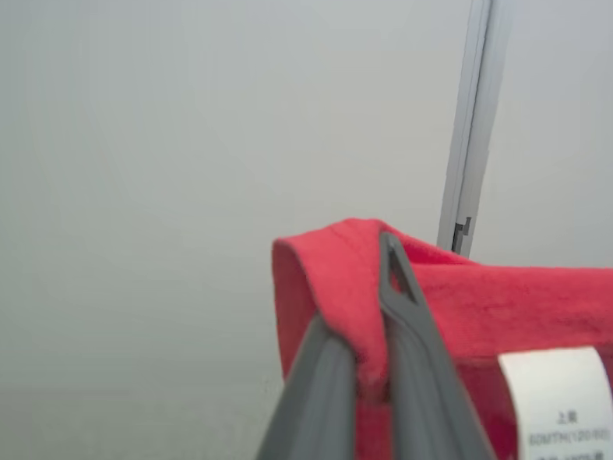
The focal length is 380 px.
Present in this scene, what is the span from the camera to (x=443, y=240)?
64.8 cm

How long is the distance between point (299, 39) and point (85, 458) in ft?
1.838

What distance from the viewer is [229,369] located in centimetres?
71.7

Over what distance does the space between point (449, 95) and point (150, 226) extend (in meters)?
0.529

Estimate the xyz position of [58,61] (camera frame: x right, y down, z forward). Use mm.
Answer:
(-359, -247, 610)

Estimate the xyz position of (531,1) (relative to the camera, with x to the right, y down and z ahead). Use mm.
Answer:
(355, -368, 538)

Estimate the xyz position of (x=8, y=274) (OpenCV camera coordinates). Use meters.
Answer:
(-0.482, 0.073, 0.704)

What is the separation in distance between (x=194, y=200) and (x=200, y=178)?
3.7 cm

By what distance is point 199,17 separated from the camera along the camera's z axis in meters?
0.579

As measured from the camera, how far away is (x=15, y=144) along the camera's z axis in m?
0.649

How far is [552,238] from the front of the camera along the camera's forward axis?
643mm

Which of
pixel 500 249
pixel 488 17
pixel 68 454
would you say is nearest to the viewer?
pixel 68 454

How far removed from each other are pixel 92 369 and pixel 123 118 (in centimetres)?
43.5

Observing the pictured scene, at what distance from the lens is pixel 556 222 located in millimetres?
635

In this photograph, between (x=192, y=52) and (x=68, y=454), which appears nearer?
(x=68, y=454)

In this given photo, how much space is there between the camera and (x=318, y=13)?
56.5 cm

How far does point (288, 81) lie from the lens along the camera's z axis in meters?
0.597

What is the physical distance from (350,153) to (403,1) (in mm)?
244

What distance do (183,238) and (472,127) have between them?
515mm

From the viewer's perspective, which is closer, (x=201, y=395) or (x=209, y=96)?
(x=201, y=395)

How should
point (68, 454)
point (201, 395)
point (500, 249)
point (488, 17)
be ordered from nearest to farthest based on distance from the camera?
point (68, 454)
point (201, 395)
point (488, 17)
point (500, 249)

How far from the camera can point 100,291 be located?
2.294 ft

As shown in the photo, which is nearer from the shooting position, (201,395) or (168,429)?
(168,429)
